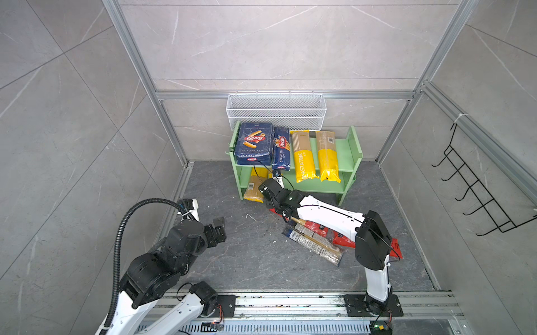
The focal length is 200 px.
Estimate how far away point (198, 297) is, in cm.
64.0
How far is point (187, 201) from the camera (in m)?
0.528
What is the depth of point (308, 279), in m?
0.813
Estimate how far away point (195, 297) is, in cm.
63.7
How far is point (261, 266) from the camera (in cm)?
84.5
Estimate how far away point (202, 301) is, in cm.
63.2
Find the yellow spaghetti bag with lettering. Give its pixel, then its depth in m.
(305, 168), 0.787 m
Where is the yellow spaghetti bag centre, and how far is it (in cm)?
(329, 164), 80.0 cm
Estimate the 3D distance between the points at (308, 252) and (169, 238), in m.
0.623
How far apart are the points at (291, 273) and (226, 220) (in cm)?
38.0
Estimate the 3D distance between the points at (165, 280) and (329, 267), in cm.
65.2
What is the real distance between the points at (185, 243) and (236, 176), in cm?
49.0
